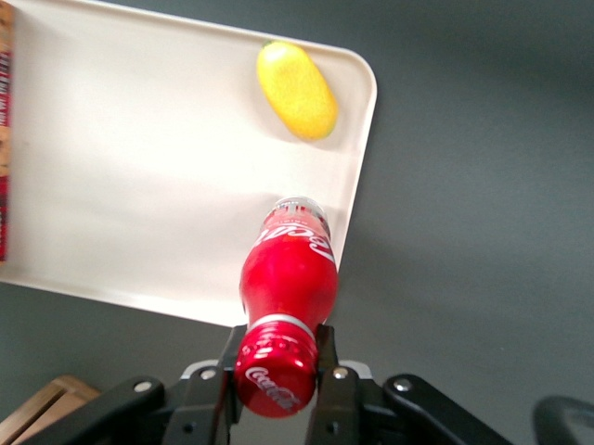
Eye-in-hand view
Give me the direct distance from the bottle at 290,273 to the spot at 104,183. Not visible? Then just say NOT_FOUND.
roughly 10.2 inches
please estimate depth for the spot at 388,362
roughly 14.4 inches
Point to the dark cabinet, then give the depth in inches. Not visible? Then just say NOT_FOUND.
NOT_FOUND
